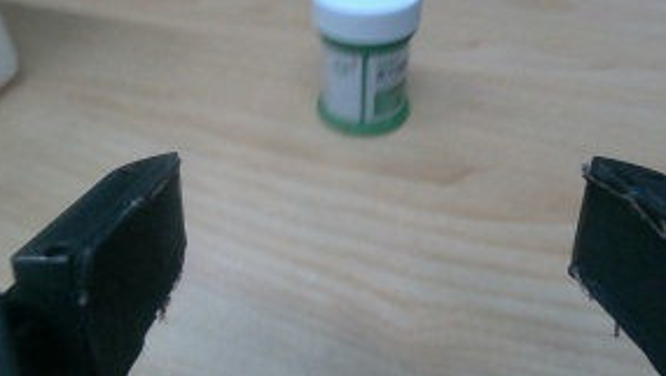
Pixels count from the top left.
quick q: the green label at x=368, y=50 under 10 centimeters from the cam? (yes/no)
No.
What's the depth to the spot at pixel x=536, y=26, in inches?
10.7 inches.
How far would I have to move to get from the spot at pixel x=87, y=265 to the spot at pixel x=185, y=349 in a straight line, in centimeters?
8.6 centimeters.
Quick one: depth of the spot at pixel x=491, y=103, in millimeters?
221 millimeters.
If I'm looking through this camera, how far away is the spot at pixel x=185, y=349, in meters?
0.141 meters.
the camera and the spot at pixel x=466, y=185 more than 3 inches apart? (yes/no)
Yes.
